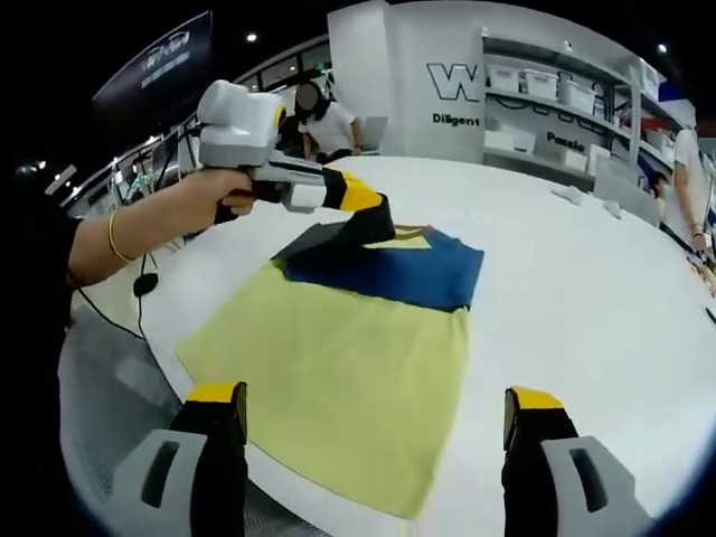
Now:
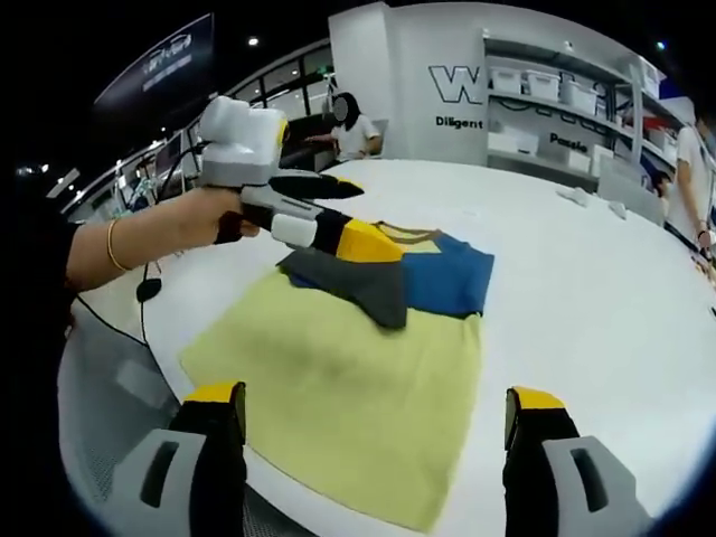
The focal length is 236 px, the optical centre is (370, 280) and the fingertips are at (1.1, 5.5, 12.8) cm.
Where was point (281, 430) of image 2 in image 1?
[275, 418]
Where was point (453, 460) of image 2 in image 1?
[439, 451]
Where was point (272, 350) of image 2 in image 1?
[268, 342]
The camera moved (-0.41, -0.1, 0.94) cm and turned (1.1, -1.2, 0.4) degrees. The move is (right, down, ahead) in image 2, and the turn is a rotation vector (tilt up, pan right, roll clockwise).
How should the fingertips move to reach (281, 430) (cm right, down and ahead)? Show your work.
Same point in image 1: (275, 418)
Lens distortion: too large to triangulate
Depth ≈ 18.5 cm
Right of the camera ≈ -8.7 cm
Down from the camera ≈ 14.6 cm
Offset = (right, down, depth) − fingertips = (-8.7, 14.6, 18.5) − (1.1, 5.5, 12.8) = (-9.8, 9.1, 5.7) cm
Between the fingers? no
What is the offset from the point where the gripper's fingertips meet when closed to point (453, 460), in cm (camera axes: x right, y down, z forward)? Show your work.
Same point in image 1: (439, 451)
Lens distortion: too large to triangulate
Depth ≈ 14.9 cm
Right of the camera ≈ 7.0 cm
Down from the camera ≈ 15.3 cm
Offset = (right, down, depth) − fingertips = (7.0, 15.3, 14.9) − (1.1, 5.5, 12.8) = (5.9, 9.8, 2.1) cm
Between the fingers? no
